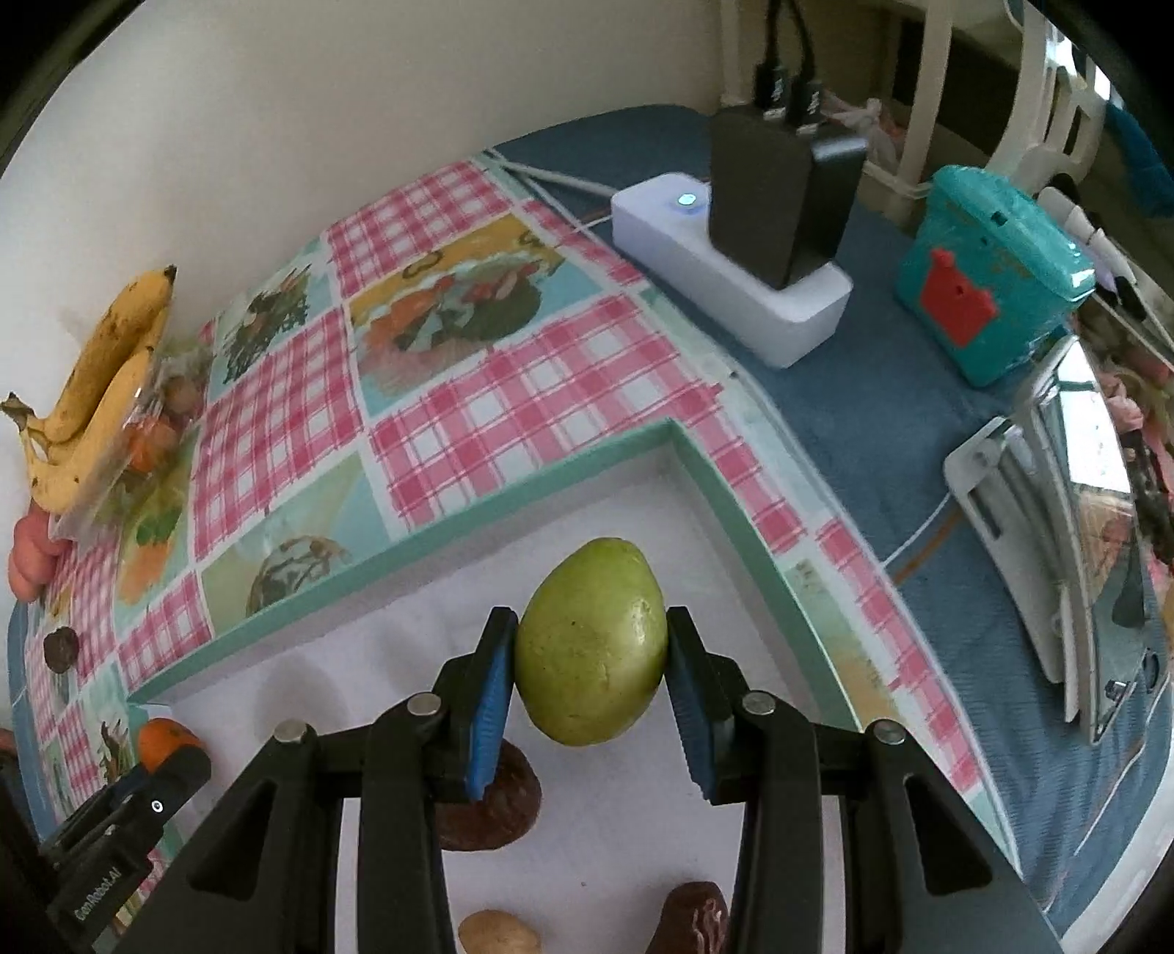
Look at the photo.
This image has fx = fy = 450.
**Question:** If the photo is cropped starting at the lower edge, would the smooth green oval fruit @ (593, 634) be removed before the dark brown fruit @ (503, 816)? Answer in JSON.
**Answer:** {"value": "no"}

**Question:** If pixels are streamed from the bottom row upward, does the dark brown fruit @ (503, 816) arrive before the smooth green oval fruit @ (593, 634)? Answer in JSON.
**Answer:** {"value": "yes"}

